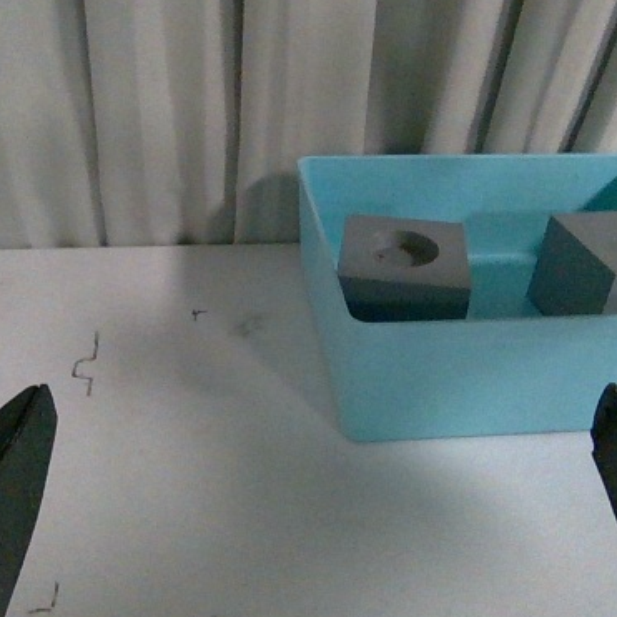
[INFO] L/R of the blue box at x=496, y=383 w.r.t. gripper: right
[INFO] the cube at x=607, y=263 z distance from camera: 46.1 centimeters
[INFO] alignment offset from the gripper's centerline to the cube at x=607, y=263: right 24.1 centimeters, then down 16.8 centimeters
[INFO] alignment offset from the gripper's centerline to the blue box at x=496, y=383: right 13.9 centimeters, then down 19.7 centimeters
